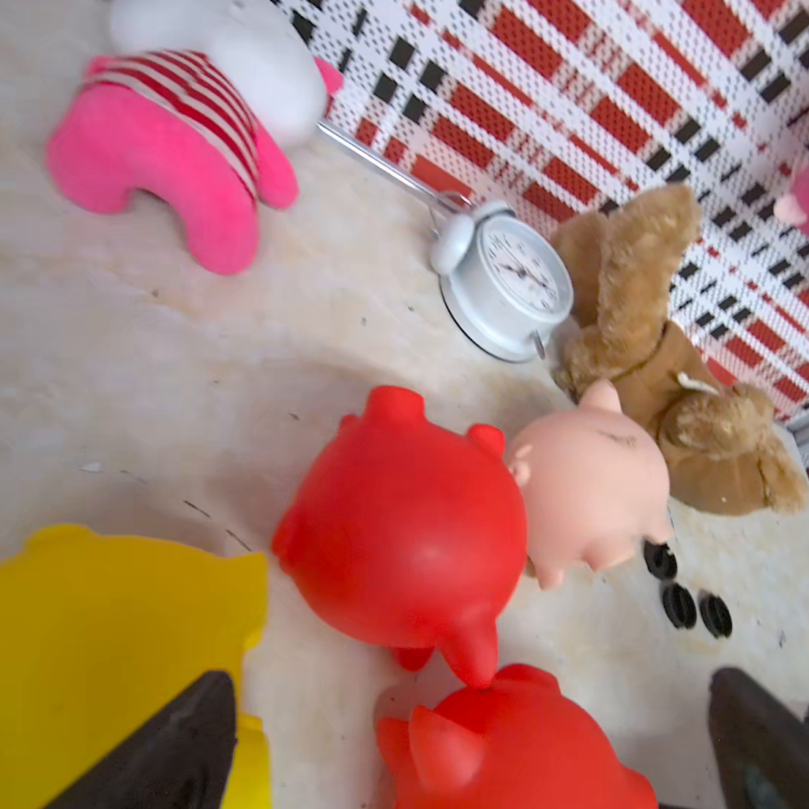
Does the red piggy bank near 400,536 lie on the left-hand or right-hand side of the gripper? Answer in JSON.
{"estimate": "left"}

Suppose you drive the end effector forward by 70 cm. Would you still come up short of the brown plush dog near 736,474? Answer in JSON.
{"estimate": false}

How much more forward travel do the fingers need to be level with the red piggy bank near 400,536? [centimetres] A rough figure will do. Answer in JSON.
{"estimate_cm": 10}

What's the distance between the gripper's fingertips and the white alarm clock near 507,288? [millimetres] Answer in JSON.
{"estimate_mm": 333}

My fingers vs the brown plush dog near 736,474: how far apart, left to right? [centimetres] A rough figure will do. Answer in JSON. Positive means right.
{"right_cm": 23}

